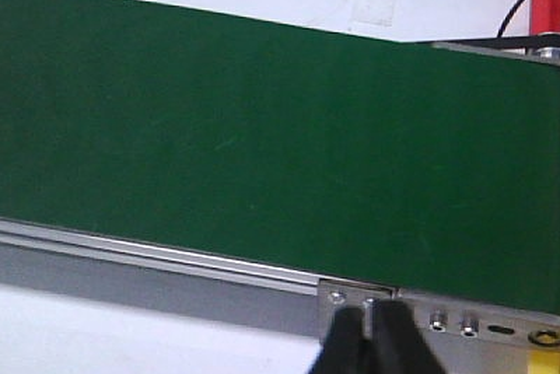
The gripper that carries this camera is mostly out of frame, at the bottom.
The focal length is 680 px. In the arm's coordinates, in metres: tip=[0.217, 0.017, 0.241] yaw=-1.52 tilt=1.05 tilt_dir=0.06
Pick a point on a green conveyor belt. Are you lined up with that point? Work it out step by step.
Green conveyor belt: at (318, 151)
Spot straight below the gripper: below the picture
Error right in the picture ~ -0.027 m
Error up in the picture ~ 0.172 m
Picture right, in the arm's axes = (cos(yaw), sin(yaw)) = (cos(-1.52), sin(-1.52)) = (0.051, -0.999)
Picture up, in the arm's axes = (-sin(yaw), cos(yaw)) = (0.999, 0.051)
Move = error right * picture right + error up * picture up = -0.027 * (0.051, -0.999) + 0.172 * (0.999, 0.051) = (0.170, 0.036) m
New position = tip + move = (0.217, 0.017) + (0.170, 0.036) = (0.387, 0.053) m
Distance to move = sqrt(0.170**2 + 0.036**2) = 0.174 m
Lined up (within 0.02 m)? 0.174 >= 0.02, so no
